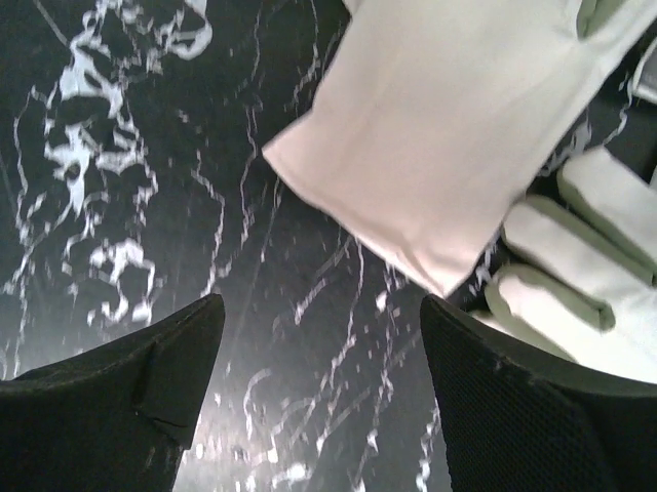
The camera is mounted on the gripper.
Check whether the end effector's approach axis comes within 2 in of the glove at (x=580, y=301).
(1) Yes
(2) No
2
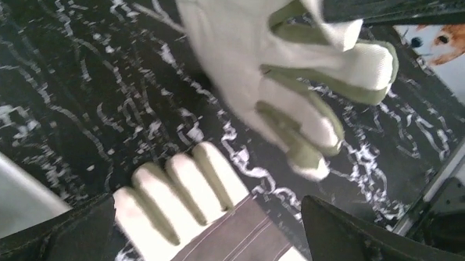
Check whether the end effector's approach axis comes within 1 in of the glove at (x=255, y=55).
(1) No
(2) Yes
1
